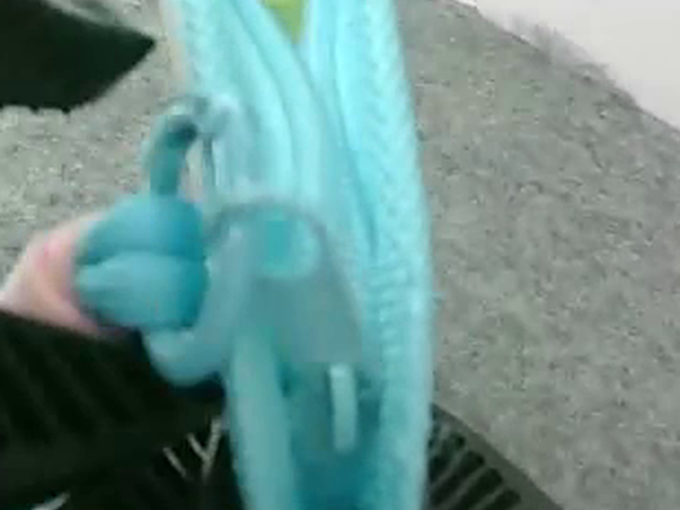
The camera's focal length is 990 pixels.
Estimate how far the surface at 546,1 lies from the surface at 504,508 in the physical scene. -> 0.409 m.
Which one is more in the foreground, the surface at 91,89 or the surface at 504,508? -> The surface at 504,508.
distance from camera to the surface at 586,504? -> 0.287 m.
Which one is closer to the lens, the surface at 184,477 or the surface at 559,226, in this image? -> The surface at 184,477.
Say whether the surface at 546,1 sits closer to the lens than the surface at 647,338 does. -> No.
